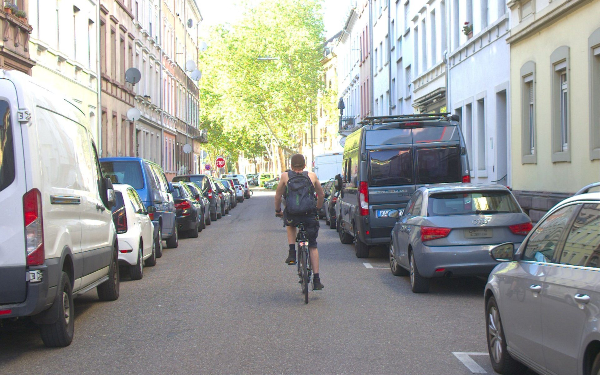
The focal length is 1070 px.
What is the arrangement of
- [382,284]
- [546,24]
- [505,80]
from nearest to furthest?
[382,284] < [546,24] < [505,80]

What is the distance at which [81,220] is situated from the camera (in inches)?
415

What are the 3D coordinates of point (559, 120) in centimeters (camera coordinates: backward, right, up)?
(-2145, 524, 126)

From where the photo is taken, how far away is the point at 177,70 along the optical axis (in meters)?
62.8

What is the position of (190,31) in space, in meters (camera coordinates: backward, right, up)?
(-72.96, -7.30, 10.34)

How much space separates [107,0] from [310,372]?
31914 millimetres

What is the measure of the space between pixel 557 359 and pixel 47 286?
4343 mm

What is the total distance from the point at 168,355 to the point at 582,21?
13.1 metres

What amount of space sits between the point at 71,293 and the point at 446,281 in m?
5.87

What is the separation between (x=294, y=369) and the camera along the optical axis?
8470 mm

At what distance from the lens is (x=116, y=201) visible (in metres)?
13.2

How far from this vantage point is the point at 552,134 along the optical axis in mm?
22039

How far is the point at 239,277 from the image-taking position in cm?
1603

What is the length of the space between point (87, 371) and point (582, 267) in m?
4.23

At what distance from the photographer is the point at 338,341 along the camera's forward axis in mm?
10031

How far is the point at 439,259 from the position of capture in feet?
44.8

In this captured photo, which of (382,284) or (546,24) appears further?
(546,24)

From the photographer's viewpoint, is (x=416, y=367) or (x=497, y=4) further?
(x=497, y=4)

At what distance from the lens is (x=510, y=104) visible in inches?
1042

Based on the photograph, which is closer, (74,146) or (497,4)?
(74,146)

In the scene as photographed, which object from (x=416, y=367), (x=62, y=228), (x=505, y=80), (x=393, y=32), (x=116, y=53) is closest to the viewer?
(x=416, y=367)

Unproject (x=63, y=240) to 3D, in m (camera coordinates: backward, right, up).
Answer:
(-9.53, -2.09, -0.50)

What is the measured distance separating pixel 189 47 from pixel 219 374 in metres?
66.4
